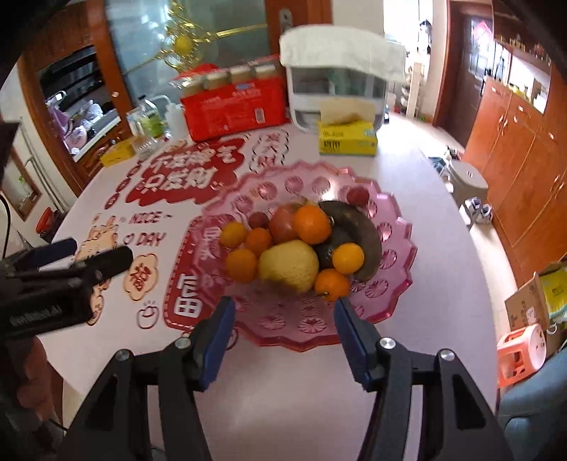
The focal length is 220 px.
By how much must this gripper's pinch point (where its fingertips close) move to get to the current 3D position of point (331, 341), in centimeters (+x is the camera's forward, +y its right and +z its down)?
(4.5, 4.0, 4.9)

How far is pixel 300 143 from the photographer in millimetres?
496

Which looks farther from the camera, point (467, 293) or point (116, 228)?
point (116, 228)

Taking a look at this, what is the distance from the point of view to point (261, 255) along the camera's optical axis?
25.0 centimetres

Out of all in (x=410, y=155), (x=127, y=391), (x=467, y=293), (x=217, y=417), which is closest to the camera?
(x=127, y=391)

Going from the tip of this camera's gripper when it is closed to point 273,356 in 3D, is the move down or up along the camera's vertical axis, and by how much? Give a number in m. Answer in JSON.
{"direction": "down", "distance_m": 0.096}

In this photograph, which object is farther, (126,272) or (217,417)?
(126,272)

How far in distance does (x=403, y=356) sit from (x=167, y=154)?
712 mm

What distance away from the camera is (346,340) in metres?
0.089

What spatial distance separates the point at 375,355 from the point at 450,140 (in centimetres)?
304.1

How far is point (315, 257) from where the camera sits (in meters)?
0.235

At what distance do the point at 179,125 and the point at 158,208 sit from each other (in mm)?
375

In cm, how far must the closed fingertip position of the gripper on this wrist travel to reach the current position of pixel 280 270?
9.5

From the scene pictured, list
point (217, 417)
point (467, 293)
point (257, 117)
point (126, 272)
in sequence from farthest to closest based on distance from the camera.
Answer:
point (257, 117), point (126, 272), point (467, 293), point (217, 417)

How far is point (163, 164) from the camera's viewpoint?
1.705 feet

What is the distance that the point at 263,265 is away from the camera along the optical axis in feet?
0.779

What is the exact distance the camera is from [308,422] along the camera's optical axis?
0.181 m

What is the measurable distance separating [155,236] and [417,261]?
45.6 cm

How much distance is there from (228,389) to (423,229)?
1.251 feet

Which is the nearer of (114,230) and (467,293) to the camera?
(467,293)

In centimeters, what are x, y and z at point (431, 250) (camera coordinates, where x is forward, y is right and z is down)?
(29.2, 23.8, 1.0)

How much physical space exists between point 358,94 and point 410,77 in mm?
2732

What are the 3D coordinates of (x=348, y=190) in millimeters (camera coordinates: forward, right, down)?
(313, 99, -82)

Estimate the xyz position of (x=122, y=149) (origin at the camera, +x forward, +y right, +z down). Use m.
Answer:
(0.576, -0.598, -0.348)

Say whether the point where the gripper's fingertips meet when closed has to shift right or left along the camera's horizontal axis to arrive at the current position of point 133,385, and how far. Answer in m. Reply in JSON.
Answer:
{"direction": "left", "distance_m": 0.054}

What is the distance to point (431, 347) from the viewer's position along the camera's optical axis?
0.689 feet

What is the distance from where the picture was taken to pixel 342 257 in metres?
0.218
